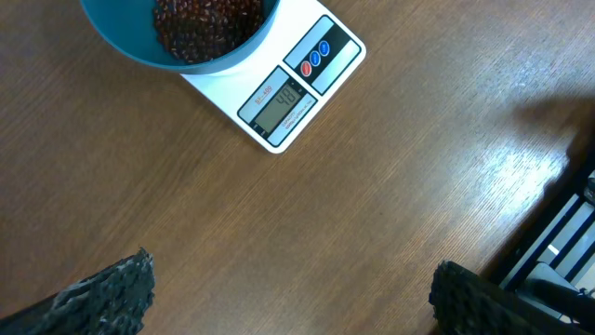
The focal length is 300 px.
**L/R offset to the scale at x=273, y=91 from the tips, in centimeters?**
For the scale at x=273, y=91: 2.6 cm left.

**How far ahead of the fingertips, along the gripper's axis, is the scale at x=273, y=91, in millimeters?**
Looks like 247 mm.

